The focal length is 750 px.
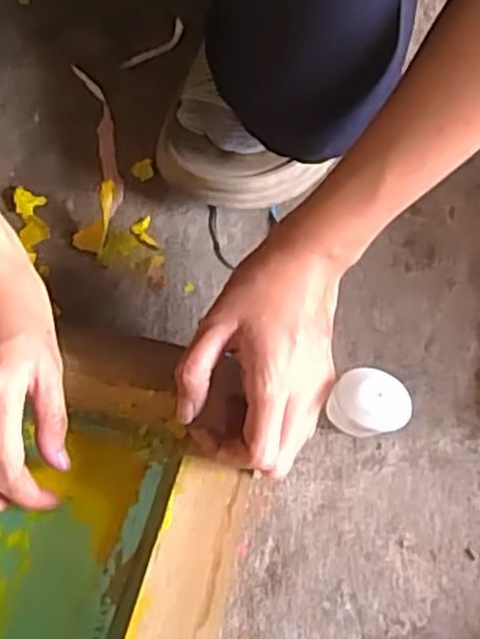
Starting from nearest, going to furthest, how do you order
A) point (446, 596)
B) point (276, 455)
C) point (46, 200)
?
1. point (276, 455)
2. point (446, 596)
3. point (46, 200)

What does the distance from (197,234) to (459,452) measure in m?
0.212

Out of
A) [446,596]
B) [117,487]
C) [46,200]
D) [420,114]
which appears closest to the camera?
[420,114]

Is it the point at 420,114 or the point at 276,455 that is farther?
the point at 276,455

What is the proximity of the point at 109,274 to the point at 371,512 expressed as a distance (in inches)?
8.57

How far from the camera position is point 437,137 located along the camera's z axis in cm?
31.7

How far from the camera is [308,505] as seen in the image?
45.4cm

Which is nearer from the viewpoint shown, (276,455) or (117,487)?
(276,455)

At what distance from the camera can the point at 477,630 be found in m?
0.439

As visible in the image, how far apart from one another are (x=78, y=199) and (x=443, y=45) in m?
0.266

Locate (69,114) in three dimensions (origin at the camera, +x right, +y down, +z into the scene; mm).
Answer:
(-114, -137, 499)

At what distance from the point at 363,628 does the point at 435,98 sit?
0.301 metres

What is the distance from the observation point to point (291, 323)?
1.211ft

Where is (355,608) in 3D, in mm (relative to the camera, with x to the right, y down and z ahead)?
(67, 168, 442)

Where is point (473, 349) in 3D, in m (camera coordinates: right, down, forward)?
(0.146, 0.018, 0.465)

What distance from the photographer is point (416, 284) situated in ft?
1.549

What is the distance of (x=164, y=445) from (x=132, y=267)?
0.118m

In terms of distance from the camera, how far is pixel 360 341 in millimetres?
474

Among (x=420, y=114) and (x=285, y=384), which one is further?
(x=285, y=384)

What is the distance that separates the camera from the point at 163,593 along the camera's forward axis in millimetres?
316

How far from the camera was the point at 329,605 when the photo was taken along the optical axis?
1.449 ft

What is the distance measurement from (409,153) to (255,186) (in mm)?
145

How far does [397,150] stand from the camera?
1.080 ft
